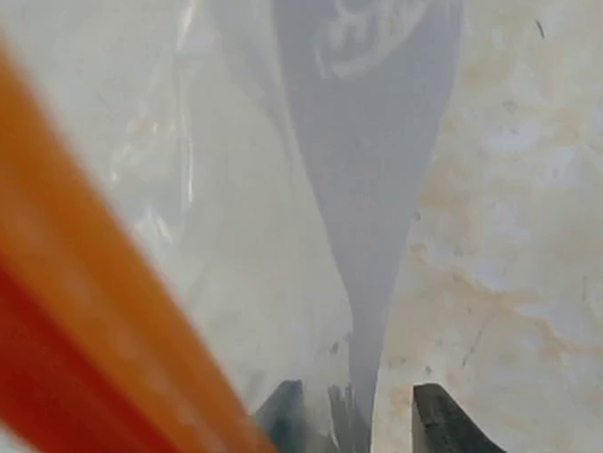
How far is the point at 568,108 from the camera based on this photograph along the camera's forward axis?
259 mm

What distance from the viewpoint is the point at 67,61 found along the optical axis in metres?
0.34

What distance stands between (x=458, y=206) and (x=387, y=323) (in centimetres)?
5.3

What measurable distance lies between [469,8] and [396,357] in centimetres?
13.9

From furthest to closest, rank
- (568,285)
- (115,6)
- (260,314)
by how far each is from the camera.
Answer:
1. (115,6)
2. (260,314)
3. (568,285)

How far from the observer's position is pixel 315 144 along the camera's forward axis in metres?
0.29

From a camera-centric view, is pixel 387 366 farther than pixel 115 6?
No

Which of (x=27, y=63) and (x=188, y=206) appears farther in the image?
(x=27, y=63)

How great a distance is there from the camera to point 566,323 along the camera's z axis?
0.818ft

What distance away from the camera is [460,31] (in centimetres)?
27.7

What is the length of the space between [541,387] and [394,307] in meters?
0.06

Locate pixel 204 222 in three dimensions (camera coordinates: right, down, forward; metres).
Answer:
(-0.040, -0.001, 0.306)

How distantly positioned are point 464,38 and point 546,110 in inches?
1.71

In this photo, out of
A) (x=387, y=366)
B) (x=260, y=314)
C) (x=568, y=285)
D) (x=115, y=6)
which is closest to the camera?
(x=568, y=285)

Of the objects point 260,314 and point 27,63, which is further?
point 27,63

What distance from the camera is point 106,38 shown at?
334 millimetres

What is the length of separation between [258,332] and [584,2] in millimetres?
180

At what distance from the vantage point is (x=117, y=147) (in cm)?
32.6

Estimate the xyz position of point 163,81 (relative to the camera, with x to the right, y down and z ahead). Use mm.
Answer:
(-59, -62, 321)

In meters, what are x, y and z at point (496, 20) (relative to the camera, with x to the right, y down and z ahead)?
(0.076, -0.079, 0.273)

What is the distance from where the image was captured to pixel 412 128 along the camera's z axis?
0.28 m

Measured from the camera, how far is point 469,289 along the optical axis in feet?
0.86

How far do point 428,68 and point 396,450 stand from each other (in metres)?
0.15
